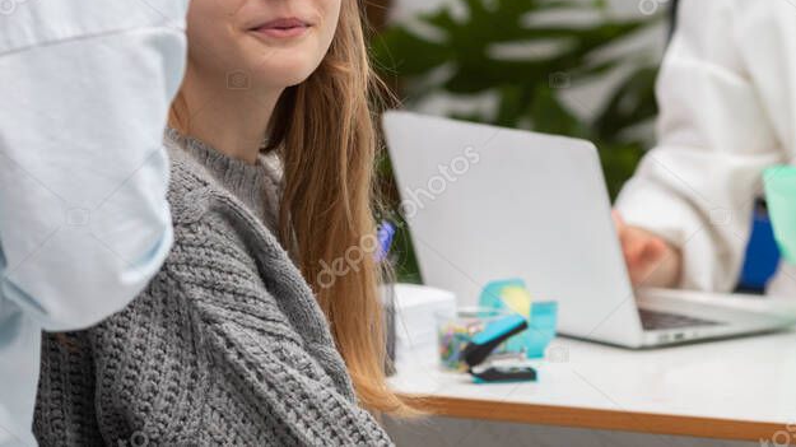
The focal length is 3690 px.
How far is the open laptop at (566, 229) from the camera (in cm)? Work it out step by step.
Edges: (408, 234), (795, 314)
Actual span ≈ 38.4 cm
Span in pixels = sqrt((795 - 408)^2 + (314 - 234)^2) = 395 px
Distance = focal length * actual span / span in pixels = 3690 * 38.4 / 395 = 358.7 cm
